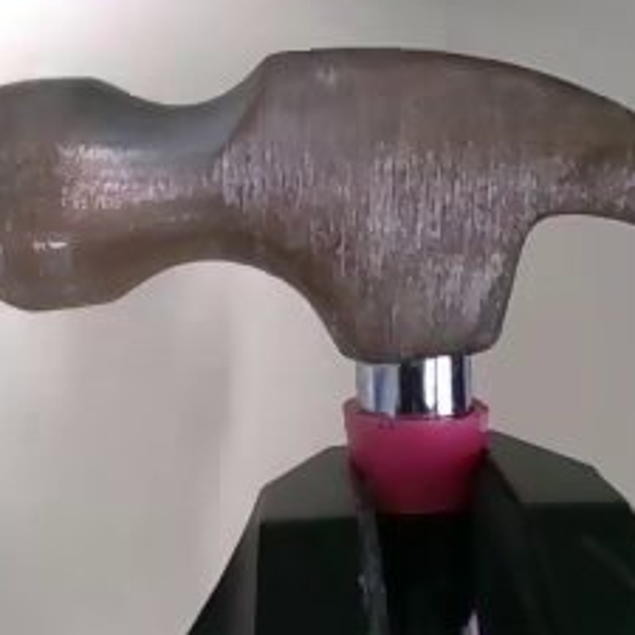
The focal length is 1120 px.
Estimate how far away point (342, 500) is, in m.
0.085
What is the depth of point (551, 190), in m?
0.088
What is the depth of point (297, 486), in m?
0.088
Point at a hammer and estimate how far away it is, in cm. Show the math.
Location: (385, 227)
Edge pixels: (434, 52), (434, 357)
Span in pixels = 357 - 52 = 305 px
Actual span ≈ 2.4 cm
Depth = focal length * actual span / span in pixels = 1120 * 2.4 / 305 = 8.8 cm
